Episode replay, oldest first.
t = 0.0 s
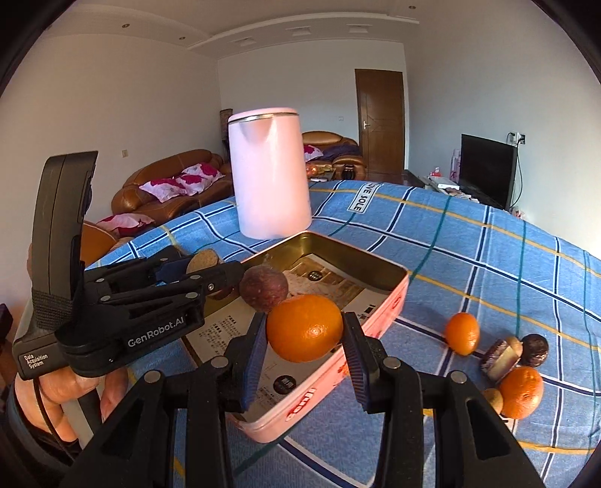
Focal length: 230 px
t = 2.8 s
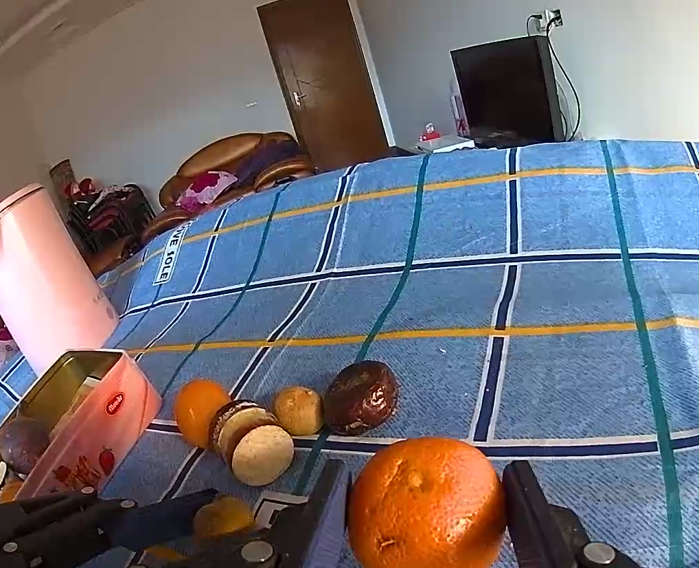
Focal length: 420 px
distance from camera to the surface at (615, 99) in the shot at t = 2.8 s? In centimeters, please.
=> The depth at the surface at (615, 99) in the shot at t = 2.8 s is 113.9 cm.
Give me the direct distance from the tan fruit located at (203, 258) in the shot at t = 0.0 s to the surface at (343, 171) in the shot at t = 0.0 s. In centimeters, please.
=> The direct distance between the tan fruit located at (203, 258) in the shot at t = 0.0 s and the surface at (343, 171) in the shot at t = 0.0 s works out to 320.0 cm.
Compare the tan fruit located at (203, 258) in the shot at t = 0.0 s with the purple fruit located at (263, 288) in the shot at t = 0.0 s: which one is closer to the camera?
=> For the tan fruit located at (203, 258) in the shot at t = 0.0 s versus the purple fruit located at (263, 288) in the shot at t = 0.0 s, closer to the camera is the tan fruit.
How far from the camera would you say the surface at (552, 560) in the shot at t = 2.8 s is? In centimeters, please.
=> The depth at the surface at (552, 560) in the shot at t = 2.8 s is 6.1 cm.
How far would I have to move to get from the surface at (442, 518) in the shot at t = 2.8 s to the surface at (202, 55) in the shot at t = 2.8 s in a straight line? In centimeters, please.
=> The straight-line distance between the surface at (442, 518) in the shot at t = 2.8 s and the surface at (202, 55) in the shot at t = 2.8 s is 459.6 cm.
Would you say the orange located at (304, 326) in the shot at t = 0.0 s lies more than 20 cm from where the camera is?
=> no
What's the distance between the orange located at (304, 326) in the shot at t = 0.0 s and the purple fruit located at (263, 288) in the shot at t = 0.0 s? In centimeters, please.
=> A string stretched from the orange located at (304, 326) in the shot at t = 0.0 s to the purple fruit located at (263, 288) in the shot at t = 0.0 s would measure 12.2 cm.
